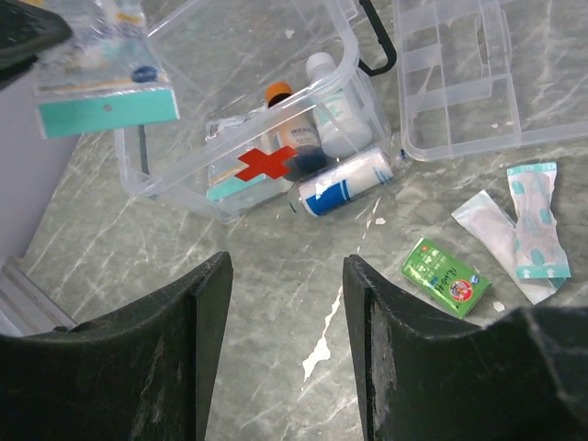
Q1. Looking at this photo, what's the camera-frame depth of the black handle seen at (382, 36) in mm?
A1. 281 mm

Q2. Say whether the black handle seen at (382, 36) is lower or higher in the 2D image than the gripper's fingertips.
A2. higher

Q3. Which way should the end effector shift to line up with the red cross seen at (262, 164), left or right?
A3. left

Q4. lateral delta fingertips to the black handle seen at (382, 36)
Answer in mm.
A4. 66 mm right

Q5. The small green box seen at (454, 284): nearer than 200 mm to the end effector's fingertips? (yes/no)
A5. yes

